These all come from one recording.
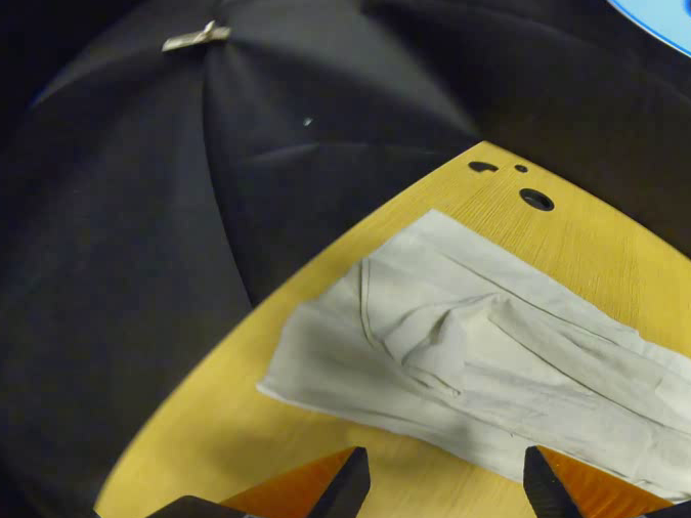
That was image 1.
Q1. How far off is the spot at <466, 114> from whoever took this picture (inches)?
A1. Approximately 19.7 inches.

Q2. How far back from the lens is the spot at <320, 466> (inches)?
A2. Approximately 4.3 inches.

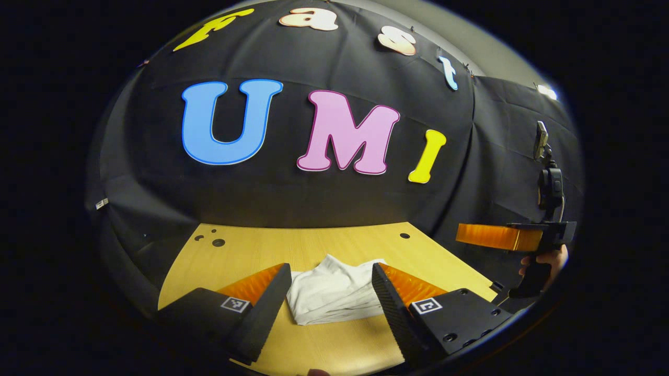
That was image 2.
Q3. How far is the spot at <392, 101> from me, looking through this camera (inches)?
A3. Approximately 18.0 inches.

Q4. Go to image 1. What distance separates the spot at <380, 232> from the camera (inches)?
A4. Approximately 12.4 inches.

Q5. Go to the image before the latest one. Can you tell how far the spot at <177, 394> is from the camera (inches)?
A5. Approximately 7.6 inches.

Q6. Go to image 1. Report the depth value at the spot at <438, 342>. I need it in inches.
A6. Approximately 8.6 inches.

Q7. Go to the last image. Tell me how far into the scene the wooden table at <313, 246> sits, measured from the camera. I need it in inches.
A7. Approximately 23.9 inches.

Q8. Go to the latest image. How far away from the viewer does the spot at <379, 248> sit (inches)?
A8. Approximately 25.2 inches.

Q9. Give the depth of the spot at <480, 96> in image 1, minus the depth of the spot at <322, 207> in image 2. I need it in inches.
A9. -6.7 inches.

